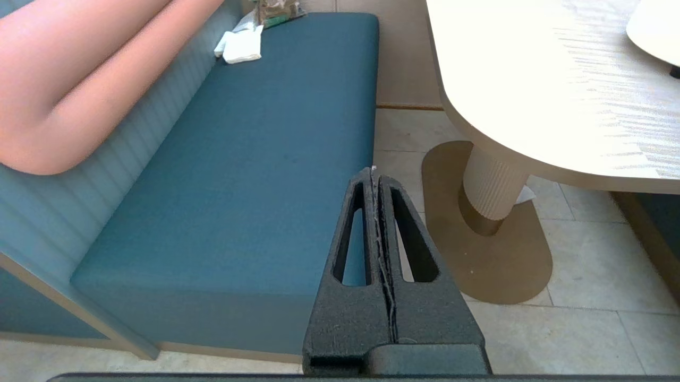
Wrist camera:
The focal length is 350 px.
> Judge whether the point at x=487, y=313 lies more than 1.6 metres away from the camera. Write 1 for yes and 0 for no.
0
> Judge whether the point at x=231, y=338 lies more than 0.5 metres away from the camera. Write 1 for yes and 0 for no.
1
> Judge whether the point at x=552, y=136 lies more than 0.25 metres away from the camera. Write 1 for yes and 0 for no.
1
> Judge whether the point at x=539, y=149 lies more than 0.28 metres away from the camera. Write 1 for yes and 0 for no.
1
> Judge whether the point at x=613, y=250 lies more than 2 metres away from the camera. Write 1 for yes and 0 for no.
0
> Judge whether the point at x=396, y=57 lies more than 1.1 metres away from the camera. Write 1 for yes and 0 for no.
1
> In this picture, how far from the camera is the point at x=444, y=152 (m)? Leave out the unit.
1.543
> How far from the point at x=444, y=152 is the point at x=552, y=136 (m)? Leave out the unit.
1.199
